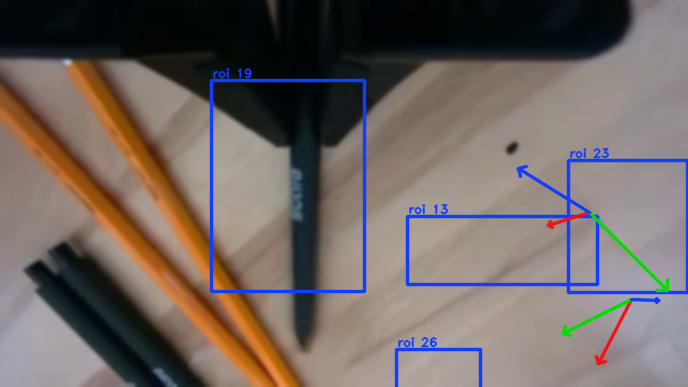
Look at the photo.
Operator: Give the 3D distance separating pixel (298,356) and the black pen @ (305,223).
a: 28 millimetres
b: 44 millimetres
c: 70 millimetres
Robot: b
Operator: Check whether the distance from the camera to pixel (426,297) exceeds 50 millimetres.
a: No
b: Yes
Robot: b
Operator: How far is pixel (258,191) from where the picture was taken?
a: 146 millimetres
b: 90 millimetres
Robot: b
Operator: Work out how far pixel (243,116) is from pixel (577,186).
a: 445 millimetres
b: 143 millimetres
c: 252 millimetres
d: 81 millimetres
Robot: d
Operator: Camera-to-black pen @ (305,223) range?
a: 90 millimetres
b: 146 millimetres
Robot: a
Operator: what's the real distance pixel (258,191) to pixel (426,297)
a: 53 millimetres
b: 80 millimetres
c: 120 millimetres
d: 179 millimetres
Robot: a
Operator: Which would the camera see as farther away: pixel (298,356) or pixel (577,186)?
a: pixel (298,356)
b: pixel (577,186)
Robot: a
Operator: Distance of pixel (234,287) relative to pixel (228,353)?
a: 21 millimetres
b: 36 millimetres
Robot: a
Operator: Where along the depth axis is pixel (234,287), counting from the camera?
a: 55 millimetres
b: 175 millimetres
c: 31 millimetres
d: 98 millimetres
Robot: d
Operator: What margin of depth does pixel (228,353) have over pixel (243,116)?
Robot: 25 millimetres.
